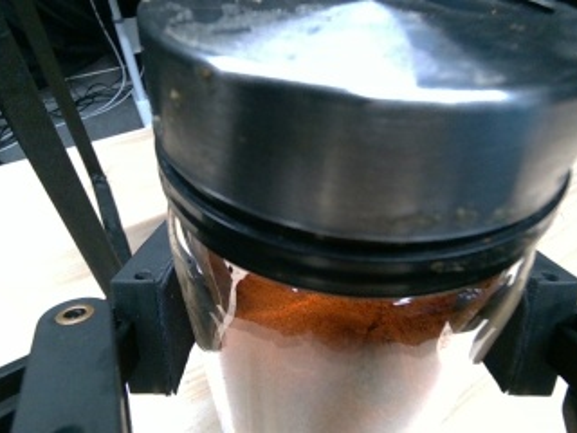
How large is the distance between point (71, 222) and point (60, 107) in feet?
0.537

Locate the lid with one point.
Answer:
(377, 116)

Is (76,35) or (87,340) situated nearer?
(87,340)

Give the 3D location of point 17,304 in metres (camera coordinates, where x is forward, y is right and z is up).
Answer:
(0.266, -0.185, -0.060)

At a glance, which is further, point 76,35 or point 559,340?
point 76,35

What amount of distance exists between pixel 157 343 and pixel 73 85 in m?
2.142

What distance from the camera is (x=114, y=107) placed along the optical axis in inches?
70.79

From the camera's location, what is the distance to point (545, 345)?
0.074 m

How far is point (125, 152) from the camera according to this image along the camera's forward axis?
15.83 inches

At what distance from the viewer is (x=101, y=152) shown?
403 millimetres

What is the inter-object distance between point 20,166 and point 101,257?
1.016 feet

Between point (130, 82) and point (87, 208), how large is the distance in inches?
76.61

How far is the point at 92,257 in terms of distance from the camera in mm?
158

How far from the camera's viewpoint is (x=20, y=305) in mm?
265

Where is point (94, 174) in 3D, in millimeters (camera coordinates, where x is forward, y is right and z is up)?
(308, -153, 33)

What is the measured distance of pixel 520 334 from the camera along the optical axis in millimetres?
74

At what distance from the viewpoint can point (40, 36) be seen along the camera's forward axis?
244 mm
